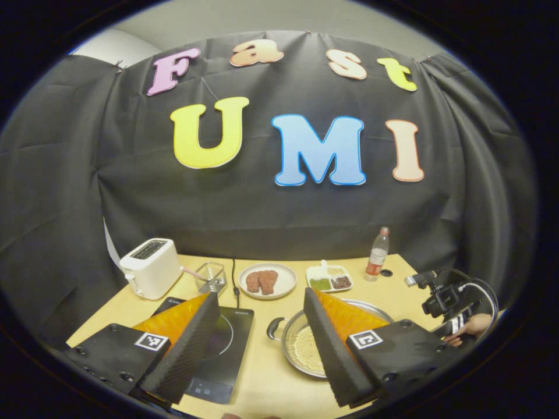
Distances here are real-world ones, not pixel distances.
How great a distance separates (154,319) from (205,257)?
79.7cm

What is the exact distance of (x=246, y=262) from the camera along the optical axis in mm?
788

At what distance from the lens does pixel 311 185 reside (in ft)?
2.312

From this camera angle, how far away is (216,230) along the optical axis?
770mm

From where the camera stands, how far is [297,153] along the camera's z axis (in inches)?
26.48

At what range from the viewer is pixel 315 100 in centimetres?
61.4

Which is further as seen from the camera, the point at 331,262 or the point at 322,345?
the point at 331,262

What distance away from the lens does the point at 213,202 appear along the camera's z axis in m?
0.728

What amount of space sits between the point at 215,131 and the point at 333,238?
27.79 inches

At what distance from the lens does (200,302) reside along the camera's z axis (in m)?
0.122

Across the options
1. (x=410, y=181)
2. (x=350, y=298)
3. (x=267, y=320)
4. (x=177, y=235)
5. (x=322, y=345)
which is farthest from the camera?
(x=177, y=235)

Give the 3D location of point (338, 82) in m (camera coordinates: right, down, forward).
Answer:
(0.273, -0.612, 0.586)

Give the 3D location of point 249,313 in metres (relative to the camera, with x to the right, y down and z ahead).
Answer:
(-0.074, 0.327, 0.432)

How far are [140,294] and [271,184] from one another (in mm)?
679

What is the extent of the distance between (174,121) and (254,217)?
1.949ft

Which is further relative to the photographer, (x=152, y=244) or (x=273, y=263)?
(x=273, y=263)

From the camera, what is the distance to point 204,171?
2.238 ft

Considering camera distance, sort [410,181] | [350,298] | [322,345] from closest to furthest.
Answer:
[322,345] → [350,298] → [410,181]

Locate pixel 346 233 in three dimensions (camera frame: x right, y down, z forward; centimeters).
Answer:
(29.4, 11.4, 76.6)

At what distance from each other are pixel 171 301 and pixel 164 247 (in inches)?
9.18

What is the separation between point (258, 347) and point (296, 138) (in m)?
0.778

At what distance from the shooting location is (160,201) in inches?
28.32

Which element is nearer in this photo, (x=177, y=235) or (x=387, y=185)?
(x=387, y=185)
